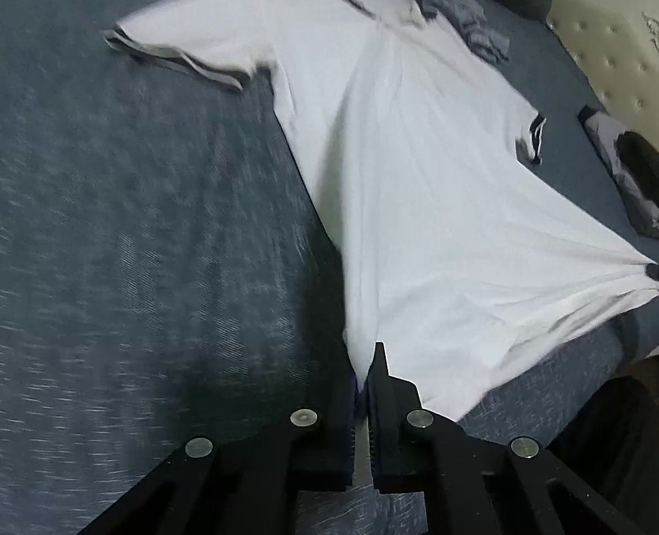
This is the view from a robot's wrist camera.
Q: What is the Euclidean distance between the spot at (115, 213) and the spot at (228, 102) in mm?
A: Best guess: 143 mm.
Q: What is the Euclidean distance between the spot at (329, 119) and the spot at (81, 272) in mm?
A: Best guess: 250 mm.
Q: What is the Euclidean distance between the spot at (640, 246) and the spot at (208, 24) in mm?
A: Best guess: 951 mm.
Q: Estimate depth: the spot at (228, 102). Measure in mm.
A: About 274 mm.
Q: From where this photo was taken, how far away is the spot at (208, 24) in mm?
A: Looks like 279 mm.
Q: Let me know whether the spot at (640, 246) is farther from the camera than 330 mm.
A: Yes
